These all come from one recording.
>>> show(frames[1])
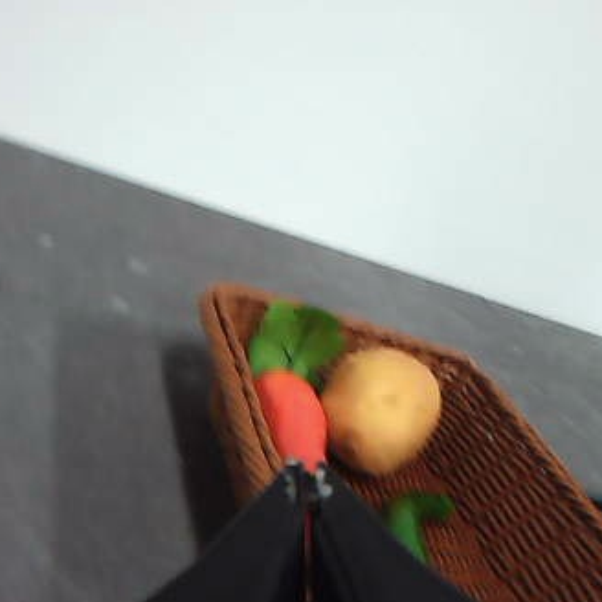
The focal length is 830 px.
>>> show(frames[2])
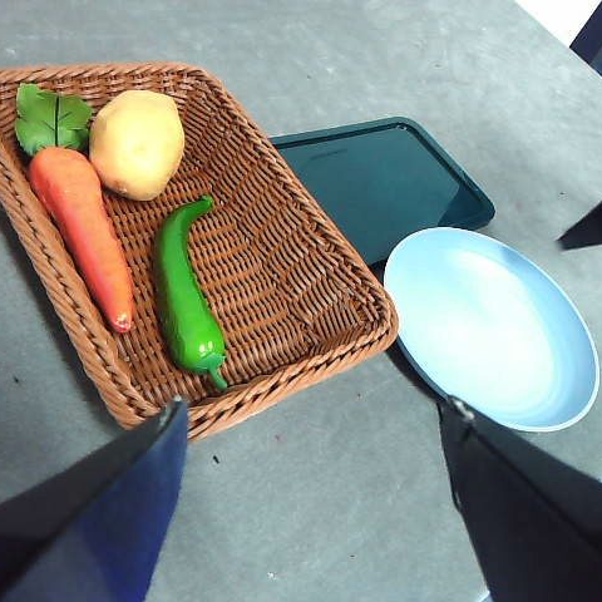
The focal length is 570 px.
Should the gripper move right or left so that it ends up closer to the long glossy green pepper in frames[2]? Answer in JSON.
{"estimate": "left"}
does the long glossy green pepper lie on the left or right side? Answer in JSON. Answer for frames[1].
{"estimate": "right"}
